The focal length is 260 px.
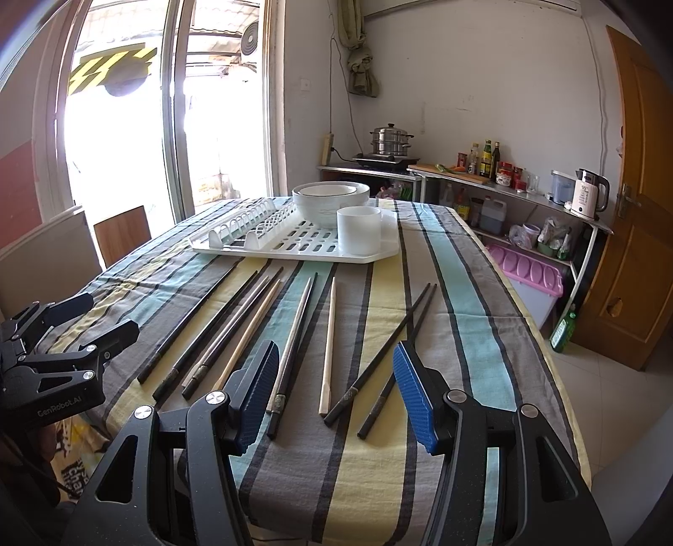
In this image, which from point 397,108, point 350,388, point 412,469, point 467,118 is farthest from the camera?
point 397,108

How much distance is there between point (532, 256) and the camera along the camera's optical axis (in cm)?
125.7

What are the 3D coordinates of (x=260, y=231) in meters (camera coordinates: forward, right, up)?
(0.500, -0.148, 0.101)

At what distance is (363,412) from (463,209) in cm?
162.0

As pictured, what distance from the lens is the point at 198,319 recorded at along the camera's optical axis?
0.889 ft

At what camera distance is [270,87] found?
1232mm

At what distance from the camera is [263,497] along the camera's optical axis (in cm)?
11.8

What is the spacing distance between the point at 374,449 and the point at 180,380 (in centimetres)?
17.7

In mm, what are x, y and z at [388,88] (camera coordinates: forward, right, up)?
(1519, 404, 1459)

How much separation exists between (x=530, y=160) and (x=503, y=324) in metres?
1.568

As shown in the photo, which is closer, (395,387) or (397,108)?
(395,387)

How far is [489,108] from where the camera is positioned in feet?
3.801

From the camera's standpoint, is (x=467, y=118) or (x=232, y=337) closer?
(x=232, y=337)

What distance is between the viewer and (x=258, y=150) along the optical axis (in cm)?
152.6

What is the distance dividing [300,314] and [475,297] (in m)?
0.225

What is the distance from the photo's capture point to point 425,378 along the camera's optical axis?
8.6 cm

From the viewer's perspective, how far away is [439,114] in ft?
4.612

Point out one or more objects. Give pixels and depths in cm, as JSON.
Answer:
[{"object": "pink bin", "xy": [530, 276], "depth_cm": 108.0}, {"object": "tray", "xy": [294, 243], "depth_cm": 44.2}, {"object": "chopsticks", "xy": [294, 336], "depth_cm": 25.3}]
